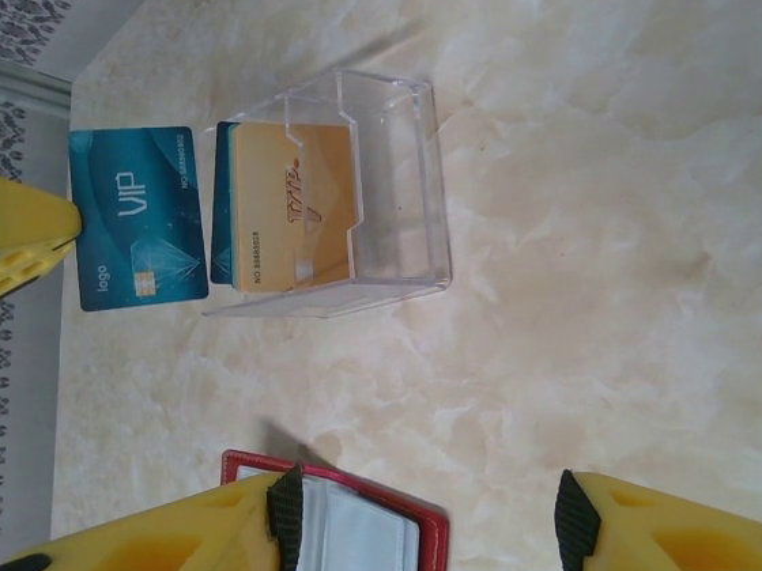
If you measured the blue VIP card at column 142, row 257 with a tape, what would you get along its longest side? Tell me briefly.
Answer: Roughly 0.082 m at its longest.
